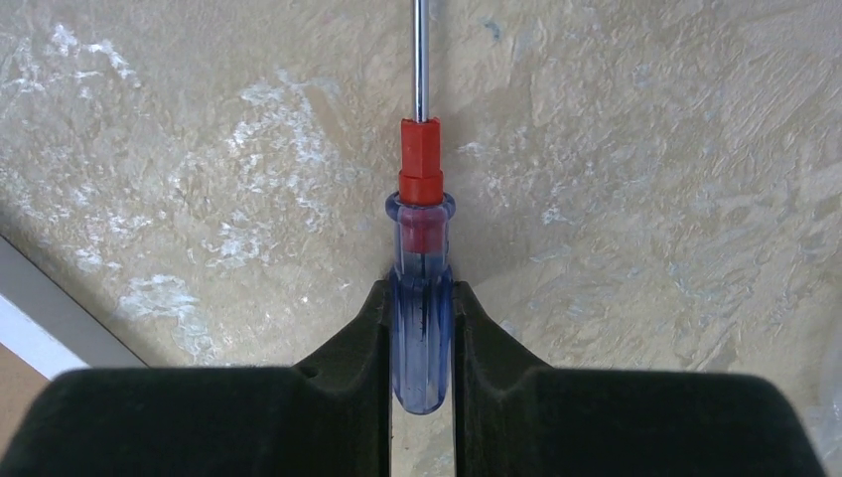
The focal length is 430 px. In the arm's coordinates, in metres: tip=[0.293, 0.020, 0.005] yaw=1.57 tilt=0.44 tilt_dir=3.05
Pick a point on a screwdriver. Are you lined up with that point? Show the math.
Screwdriver: at (421, 238)
Going straight down, the gripper lands at: (424, 289)
Gap right in the picture: about -0.001 m
Gap up in the picture: about 0.026 m
Picture right, in the arm's axes = (cos(yaw), sin(yaw)) = (cos(1.57), sin(1.57)) = (0.001, 1.000)
Picture up, in the arm's axes = (-sin(yaw), cos(yaw)) = (-1.000, 0.001)
Move = gap right * picture right + gap up * picture up = -0.001 * (0.001, 1.000) + 0.026 * (-1.000, 0.001) = (-0.026, -0.001) m
Target = tip + move = (0.293, 0.020) + (-0.026, -0.001) = (0.267, 0.019) m
Length of the move = sqrt((-0.026)^2 + (-0.001)^2) = 0.026 m
Lined up (within 0.02 m)? 0.026 >= 0.02, so no
